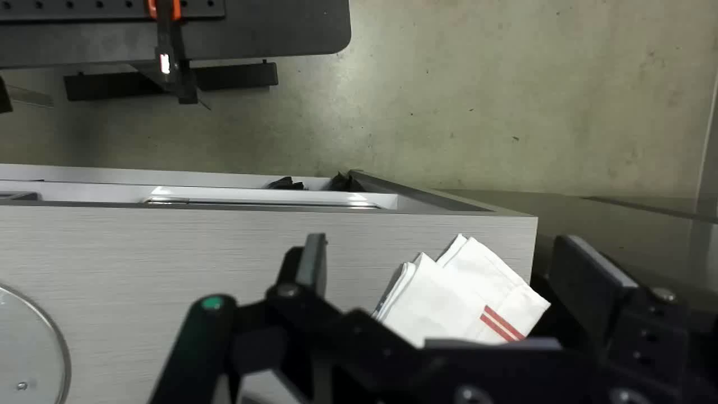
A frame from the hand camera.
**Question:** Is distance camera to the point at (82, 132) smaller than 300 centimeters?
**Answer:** Yes.

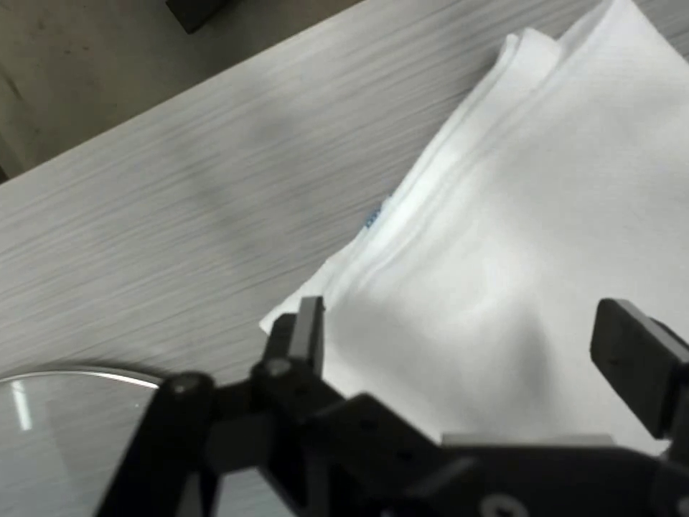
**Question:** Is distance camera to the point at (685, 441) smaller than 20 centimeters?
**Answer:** Yes.

